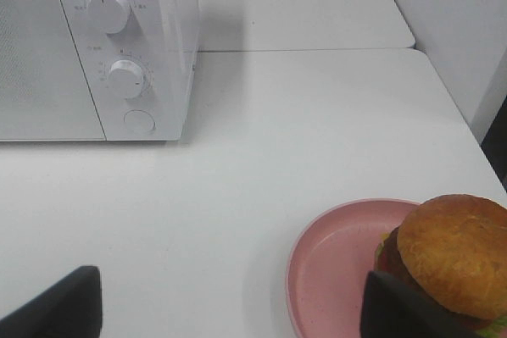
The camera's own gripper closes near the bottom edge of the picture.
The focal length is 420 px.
Check the wrist cam and decide if the hand goes up or down to aim at the white microwave at <75, 68>.
Answer:
Up.
Do we move right or left to line up with the round button at <140, 120>?
Answer:
Left.
Distance between end-effector fingertips and the pink plate at <329, 289>?
Answer:
About 26.4 centimetres.
Measure the sideways offset of the burger at <453, 262> from the jaws.
Answer:
14.1 centimetres right.
Determine whether the white microwave at <75, 68> is positioned to the right of the gripper in the frame.
Answer:
No.
